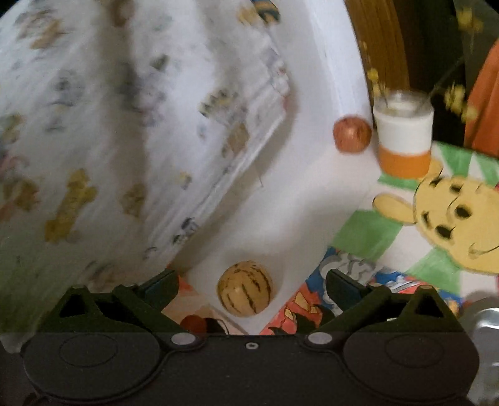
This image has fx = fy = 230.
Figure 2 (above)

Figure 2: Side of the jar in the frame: right.
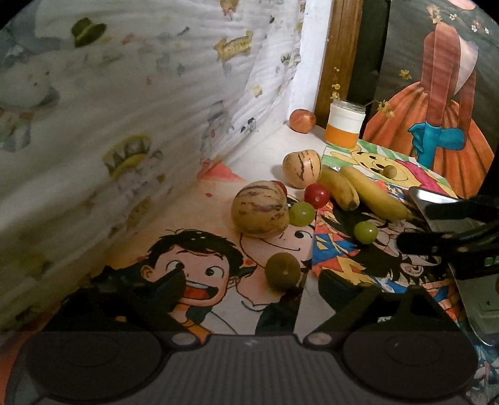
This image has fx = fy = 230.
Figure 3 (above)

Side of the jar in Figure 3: right.
